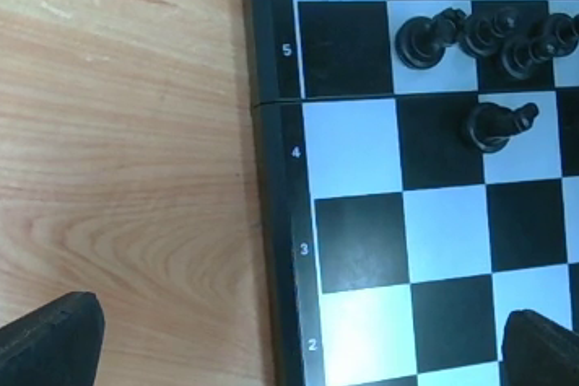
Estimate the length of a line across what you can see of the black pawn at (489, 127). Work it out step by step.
Actual span ≈ 2.2 cm
Edge pixels: (464, 127), (531, 127)
Span in the image = 531 − 464 = 67 px
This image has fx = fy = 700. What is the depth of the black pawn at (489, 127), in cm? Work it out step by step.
Distance = focal length × actual span / span in the image = 700 × 2.2 / 67 = 23.0 cm
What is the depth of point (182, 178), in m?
0.236
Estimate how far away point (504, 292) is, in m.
0.251
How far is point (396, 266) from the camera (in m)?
0.240
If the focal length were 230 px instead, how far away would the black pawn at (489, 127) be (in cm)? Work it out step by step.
Distance = focal length × actual span / span in the image = 230 × 2.2 / 67 = 7.6 cm
